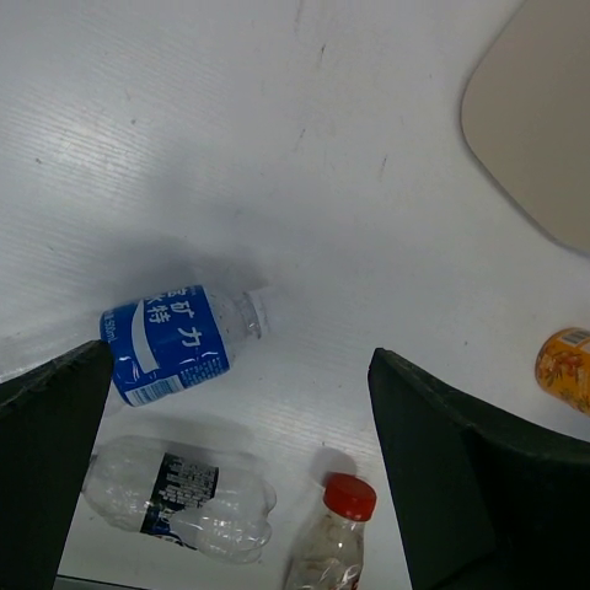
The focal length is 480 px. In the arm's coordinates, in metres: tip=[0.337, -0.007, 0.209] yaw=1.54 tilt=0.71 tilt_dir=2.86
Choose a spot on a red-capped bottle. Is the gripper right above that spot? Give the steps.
Red-capped bottle: at (330, 553)
Spot straight below the gripper: (192, 270)
Offset right in the picture: about 0.105 m
Offset up in the picture: about -0.229 m
Picture right, in the arm's axes = (cos(yaw), sin(yaw)) = (cos(1.54), sin(1.54)) = (0.031, 1.000)
Picture up, in the arm's axes = (-sin(yaw), cos(yaw)) = (-1.000, 0.031)
Move = offset right * picture right + offset up * picture up = 0.105 * (0.031, 1.000) + (-0.229) * (-1.000, 0.031) = (0.232, 0.098) m
New position = tip + move = (0.337, -0.007) + (0.232, 0.098) = (0.569, 0.091) m
Length of the move = sqrt(0.232^2 + 0.098^2) = 0.252 m
Lined up (within 0.02 m)? 0.252 >= 0.02, so no
